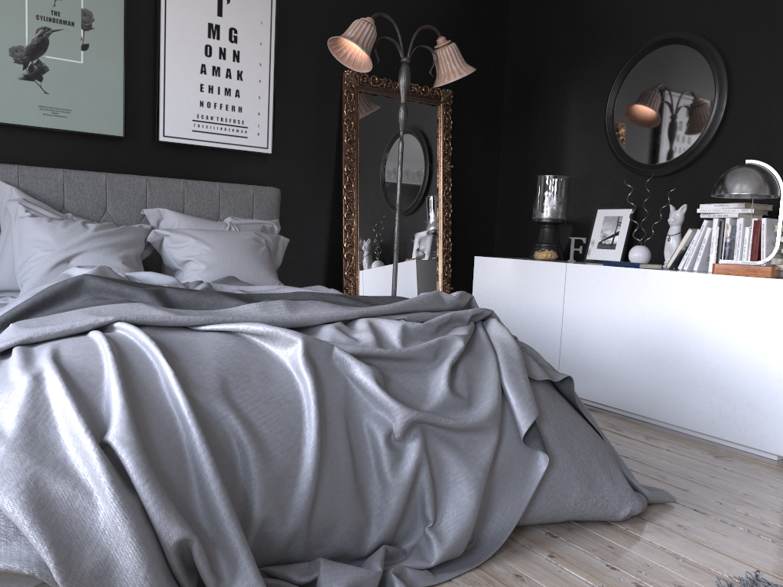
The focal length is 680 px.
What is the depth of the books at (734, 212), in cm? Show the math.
Endpoints: (696, 211), (772, 210)
Physical size ~ 42.7 cm
Apparent size = sqrt((772 - 696)**2 + (211 - 210)**2) = 76 px
Depth = focal length * physical size / apparent size = 680 * 42.7 / 76 = 382.1 cm
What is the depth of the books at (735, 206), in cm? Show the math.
Endpoints: (699, 208), (772, 206)
Physical size ~ 42.0 cm
Apparent size = sqrt((772 - 699)**2 + (208 - 206)**2) = 73 px
Depth = focal length * physical size / apparent size = 680 * 42.0 / 73 = 391.2 cm
